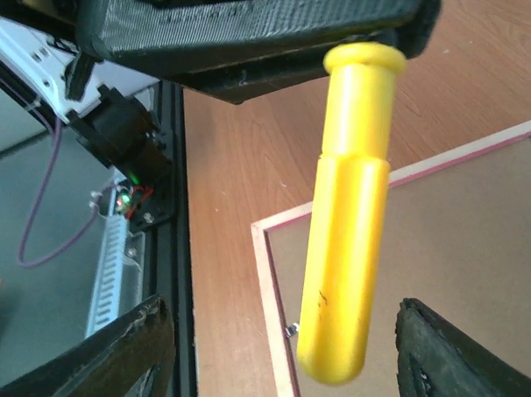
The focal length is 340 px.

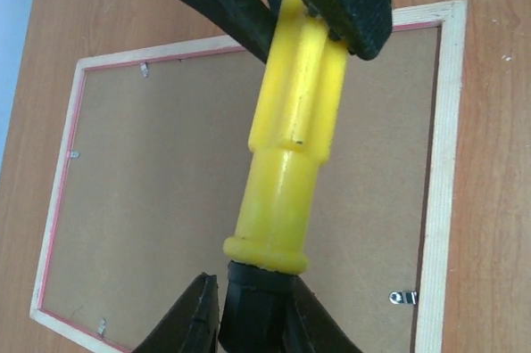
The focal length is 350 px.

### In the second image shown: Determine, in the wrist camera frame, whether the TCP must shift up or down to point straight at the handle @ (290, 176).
up

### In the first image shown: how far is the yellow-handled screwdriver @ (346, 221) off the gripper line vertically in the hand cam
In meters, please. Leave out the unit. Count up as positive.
0.030

